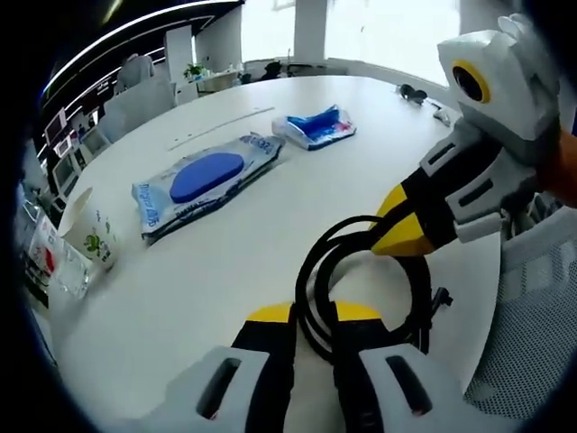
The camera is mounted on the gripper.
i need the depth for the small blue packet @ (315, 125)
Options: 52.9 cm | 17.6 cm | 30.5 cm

30.5 cm

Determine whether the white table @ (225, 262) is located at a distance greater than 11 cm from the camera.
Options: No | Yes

Yes

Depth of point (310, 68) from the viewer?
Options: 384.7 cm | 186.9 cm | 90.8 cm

186.9 cm

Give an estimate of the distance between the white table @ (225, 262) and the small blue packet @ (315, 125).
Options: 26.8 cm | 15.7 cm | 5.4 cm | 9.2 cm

26.8 cm

